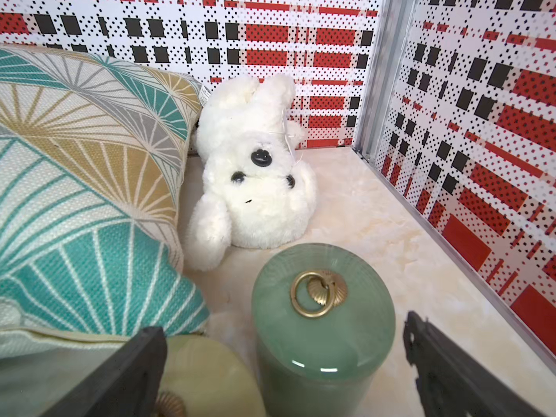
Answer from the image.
### depth of the point at column 327, row 374
5.0 in.

### Depth estimate for the point at column 165, row 313, please.
5.3 in.

### Tell me the distance between the camera and the point at column 383, row 16.
16.7 in.

### Please tell me the depth of the point at column 43, row 259 as seen from the camera.
5.0 in.

### The point at column 44, row 156 — depth?
5.8 in.

